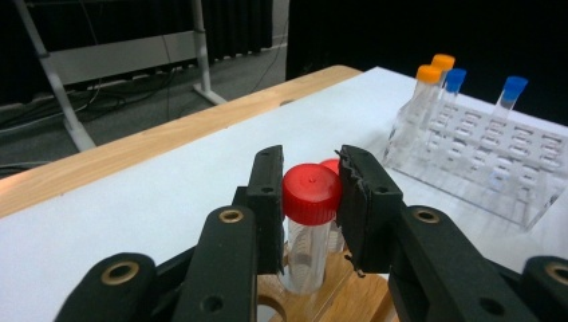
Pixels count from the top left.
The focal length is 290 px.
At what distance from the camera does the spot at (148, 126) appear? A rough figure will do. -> 1561 millimetres
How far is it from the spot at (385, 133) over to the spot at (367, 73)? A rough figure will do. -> 236 millimetres
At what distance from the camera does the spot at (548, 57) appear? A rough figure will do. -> 730 millimetres
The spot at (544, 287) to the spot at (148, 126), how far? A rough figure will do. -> 1710 millimetres
